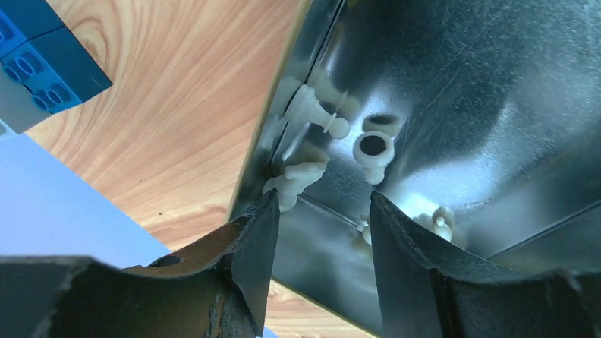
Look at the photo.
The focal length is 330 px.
The forward distance from the fingertips along the gripper's pointing direction to the white pawn at (304,112) is 0.9 in.
Taken left-right from the claw, the white pawn at (304,112) is located 0.3 in to the left.
